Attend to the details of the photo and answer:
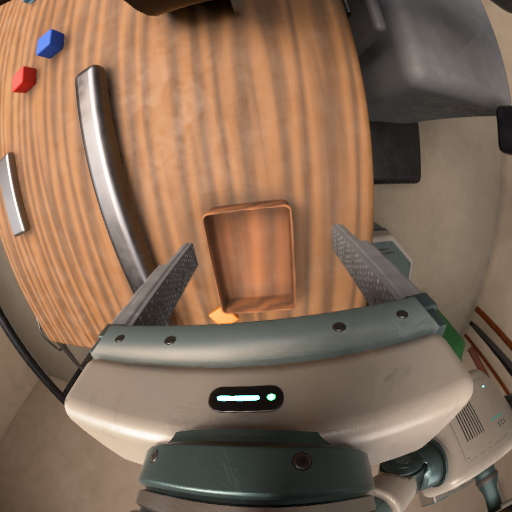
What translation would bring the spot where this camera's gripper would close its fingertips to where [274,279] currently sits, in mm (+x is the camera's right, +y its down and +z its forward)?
(27, 52, 204)

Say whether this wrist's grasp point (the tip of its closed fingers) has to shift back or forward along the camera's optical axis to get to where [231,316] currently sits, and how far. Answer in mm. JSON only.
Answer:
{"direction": "forward", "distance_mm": 235}

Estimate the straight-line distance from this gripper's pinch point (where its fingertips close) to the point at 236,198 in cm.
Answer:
17.4

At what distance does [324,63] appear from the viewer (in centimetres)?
25.7

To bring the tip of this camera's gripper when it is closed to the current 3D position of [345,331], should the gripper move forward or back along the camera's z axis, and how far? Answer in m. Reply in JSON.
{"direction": "back", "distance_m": 0.142}

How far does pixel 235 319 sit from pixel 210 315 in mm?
51

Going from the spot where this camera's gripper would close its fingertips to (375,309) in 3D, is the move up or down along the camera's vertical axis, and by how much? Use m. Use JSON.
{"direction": "down", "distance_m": 0.029}

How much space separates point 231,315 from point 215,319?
1.42 inches

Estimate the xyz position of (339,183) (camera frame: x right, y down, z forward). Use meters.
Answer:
(0.135, -0.117, 0.340)

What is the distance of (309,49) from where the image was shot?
248 mm

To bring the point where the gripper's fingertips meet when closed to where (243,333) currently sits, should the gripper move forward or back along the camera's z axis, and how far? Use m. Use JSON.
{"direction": "back", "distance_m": 0.134}

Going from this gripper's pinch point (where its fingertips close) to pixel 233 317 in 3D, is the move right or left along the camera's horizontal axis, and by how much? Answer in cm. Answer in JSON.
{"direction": "left", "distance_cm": 5.1}

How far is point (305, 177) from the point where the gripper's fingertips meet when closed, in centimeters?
18.7

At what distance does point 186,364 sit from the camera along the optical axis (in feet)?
0.210

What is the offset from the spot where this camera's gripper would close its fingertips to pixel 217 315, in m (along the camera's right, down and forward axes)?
(-0.083, 0.129, 0.235)

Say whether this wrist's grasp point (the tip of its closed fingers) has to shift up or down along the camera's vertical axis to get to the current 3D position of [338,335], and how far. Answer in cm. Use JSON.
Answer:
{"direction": "down", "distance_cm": 3.5}

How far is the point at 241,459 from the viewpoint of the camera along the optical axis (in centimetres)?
2.9

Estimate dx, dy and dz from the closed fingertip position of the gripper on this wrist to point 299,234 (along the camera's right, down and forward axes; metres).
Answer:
(0.067, -0.026, 0.171)

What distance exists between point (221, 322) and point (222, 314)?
22 millimetres

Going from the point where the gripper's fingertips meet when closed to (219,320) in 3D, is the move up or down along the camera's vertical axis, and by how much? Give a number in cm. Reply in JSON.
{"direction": "down", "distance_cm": 14.1}
